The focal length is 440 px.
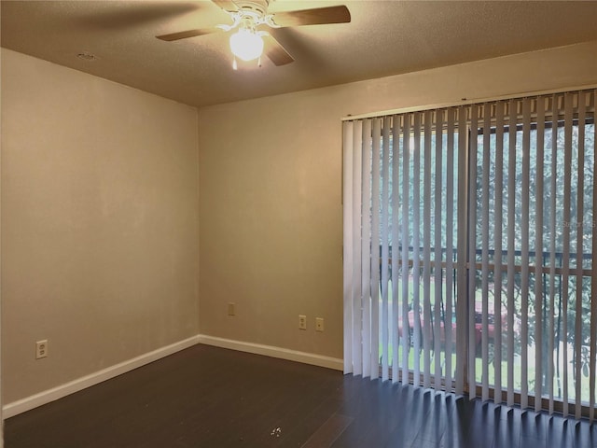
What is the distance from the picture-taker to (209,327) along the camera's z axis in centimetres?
434

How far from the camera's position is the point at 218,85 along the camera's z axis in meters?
3.56

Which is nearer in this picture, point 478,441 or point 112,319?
point 478,441

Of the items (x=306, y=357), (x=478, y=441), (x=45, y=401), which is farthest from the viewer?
(x=306, y=357)

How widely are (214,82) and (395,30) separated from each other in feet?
5.12

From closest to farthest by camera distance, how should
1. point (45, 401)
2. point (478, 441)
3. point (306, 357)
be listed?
point (478, 441) < point (45, 401) < point (306, 357)

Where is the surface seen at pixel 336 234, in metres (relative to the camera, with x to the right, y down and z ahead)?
(0.31, 0.09, 3.63)

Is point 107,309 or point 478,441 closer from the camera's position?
point 478,441

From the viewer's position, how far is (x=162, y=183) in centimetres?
394

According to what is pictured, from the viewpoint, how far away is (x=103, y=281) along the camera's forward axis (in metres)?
3.41

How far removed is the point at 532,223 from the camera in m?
2.86

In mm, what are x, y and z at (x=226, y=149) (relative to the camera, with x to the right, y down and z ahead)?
(-692, -709, 4168)

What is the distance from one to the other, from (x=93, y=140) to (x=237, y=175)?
128 cm

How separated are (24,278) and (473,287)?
3053 mm

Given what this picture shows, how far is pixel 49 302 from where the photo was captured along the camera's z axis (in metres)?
3.04

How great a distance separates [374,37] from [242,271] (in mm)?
2383

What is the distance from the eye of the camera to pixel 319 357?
3.73 metres

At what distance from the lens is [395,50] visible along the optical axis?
9.34 feet

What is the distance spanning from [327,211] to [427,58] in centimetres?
139

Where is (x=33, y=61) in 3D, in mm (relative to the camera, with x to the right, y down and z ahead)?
(-1782, -1093, 2926)

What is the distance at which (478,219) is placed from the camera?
3.04 metres

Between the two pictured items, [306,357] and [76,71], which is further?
[306,357]

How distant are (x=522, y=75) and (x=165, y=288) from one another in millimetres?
3331
